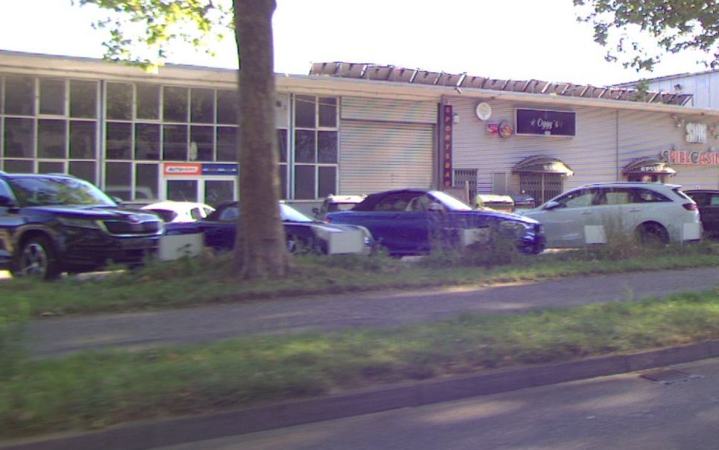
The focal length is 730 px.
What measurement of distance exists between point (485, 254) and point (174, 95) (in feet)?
63.4

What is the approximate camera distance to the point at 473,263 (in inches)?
387

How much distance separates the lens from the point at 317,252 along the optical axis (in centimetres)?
988

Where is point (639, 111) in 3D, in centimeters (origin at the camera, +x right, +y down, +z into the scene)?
(1229, -475, 3064)

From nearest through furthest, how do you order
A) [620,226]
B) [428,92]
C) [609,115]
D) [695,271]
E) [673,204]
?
[695,271], [620,226], [673,204], [428,92], [609,115]

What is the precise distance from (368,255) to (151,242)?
2820 millimetres

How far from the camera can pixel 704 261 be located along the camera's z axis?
406 inches

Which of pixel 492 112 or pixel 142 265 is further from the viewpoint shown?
pixel 492 112

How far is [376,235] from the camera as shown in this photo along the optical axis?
11344 millimetres

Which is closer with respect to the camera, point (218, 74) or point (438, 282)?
point (438, 282)

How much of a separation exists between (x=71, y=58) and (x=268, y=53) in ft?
49.6

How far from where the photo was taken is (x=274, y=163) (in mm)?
9570

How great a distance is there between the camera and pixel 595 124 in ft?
97.5

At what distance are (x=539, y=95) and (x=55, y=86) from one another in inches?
686

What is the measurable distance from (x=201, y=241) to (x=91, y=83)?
17625 millimetres

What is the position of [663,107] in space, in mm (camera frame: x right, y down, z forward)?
(13668, -5035, 31253)

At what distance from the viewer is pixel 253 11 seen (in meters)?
9.17

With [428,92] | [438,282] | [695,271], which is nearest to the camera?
[438,282]

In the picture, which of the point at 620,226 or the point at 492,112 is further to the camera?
the point at 492,112

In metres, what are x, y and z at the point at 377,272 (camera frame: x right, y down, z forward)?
(0.25, 0.56, 9.24)

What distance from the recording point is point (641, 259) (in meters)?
10.7

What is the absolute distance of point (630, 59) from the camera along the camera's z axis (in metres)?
16.3

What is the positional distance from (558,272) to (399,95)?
17.9 metres
